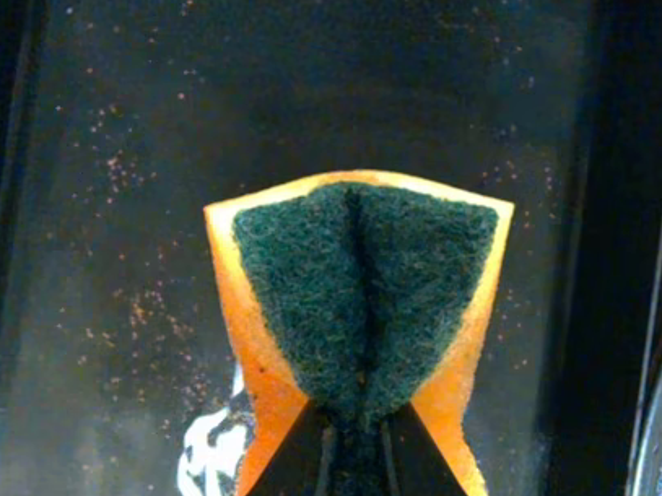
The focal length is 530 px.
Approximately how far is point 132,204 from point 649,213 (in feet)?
0.472

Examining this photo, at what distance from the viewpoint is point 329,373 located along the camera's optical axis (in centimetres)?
8.2

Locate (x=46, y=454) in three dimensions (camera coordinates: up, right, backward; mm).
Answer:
(-61, -85, -162)

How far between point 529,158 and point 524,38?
0.123 ft

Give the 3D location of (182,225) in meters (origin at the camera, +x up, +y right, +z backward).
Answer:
(0.007, -0.044, -0.161)

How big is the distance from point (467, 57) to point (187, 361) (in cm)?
12.6

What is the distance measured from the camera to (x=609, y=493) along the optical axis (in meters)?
0.134

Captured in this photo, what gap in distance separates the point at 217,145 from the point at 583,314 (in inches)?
4.75

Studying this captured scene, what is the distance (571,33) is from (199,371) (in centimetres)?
15.5

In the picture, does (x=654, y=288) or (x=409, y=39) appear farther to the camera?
(x=409, y=39)

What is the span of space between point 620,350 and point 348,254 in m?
0.092

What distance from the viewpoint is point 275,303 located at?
86 mm

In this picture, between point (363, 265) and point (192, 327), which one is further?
point (192, 327)

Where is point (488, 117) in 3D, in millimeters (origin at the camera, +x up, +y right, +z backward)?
(40, 49, -159)

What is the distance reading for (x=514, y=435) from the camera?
6.38 inches

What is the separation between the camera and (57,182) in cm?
16.0

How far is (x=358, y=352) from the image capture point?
0.272 feet

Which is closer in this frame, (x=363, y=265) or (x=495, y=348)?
(x=363, y=265)

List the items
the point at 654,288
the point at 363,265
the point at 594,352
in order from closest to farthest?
the point at 363,265, the point at 654,288, the point at 594,352

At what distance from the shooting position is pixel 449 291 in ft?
0.280

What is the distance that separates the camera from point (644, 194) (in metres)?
0.133

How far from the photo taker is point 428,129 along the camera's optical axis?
16.0 cm

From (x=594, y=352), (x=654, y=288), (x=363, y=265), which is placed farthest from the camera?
(x=594, y=352)
